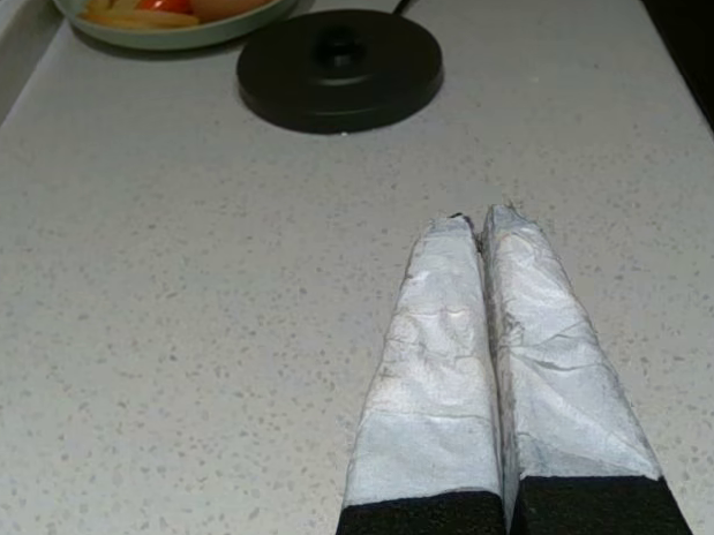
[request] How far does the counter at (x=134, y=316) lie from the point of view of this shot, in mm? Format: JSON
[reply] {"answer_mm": 374}
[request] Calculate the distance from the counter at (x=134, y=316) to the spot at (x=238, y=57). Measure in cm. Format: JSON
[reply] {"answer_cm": 24.4}
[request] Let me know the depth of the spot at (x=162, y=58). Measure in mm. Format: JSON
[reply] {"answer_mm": 548}
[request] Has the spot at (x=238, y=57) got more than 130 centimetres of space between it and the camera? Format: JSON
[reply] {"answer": false}
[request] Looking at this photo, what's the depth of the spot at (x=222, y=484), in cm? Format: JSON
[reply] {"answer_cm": 30.8}
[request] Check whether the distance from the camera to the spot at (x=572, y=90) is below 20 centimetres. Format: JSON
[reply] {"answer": false}
